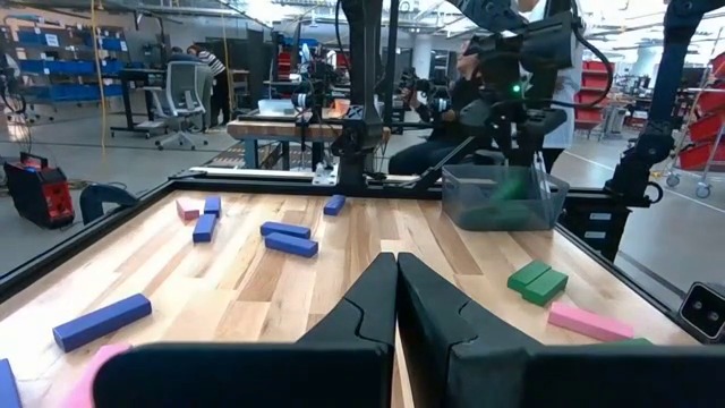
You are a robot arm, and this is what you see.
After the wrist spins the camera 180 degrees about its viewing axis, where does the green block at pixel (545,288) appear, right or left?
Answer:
left
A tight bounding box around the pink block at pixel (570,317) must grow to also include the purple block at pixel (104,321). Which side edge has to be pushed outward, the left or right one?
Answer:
left
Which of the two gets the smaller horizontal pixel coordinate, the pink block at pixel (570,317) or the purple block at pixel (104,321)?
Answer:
the purple block
